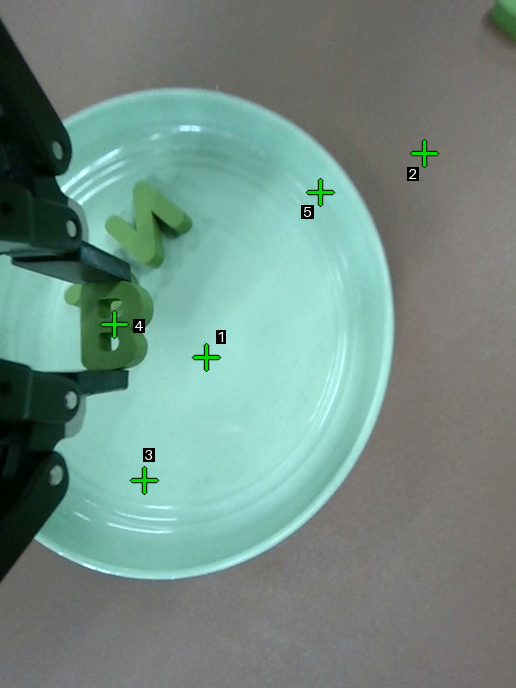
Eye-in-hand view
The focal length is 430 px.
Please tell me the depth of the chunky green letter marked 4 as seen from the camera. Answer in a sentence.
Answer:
The picture puts the chunky green letter marked 4 at a depth of 0.147 m.
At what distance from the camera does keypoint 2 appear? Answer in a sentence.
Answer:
The camera is separated from keypoint 2 by 0.181 m.
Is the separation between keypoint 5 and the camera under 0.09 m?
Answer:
no
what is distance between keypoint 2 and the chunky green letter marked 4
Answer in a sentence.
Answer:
A straight line from keypoint 2 to the chunky green letter marked 4 would be 0.143 m long.
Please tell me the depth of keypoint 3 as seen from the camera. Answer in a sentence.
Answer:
The camera sees keypoint 3 at a depth of 0.190 m.
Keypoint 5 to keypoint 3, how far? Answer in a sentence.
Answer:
The straight-line distance between keypoint 5 and keypoint 3 is 0.143 m.
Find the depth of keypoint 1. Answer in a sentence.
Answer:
The camera is separated from keypoint 1 by 0.190 m.
